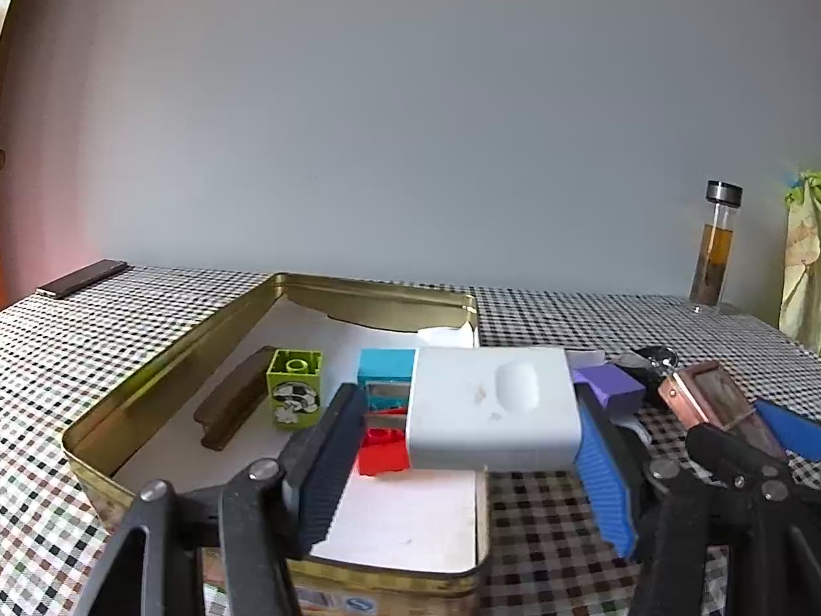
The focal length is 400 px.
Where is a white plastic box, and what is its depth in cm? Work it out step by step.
Position in the image: (492, 408)
Edge pixels: (409, 409), (578, 409)
Size in pixels = 578 − 409 = 169 px
True size ≈ 4.6 cm
Depth = focal length × true size ÷ size in pixels = 400 × 4.6 ÷ 169 = 10.9 cm
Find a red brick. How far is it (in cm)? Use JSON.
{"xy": [381, 453], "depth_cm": 18.8}
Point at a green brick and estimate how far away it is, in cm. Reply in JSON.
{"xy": [294, 388], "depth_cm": 20.6}
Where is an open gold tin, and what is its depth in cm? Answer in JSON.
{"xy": [169, 365], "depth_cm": 19.3}
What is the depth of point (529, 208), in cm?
55.8
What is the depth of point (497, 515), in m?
0.184
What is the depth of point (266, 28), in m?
0.433
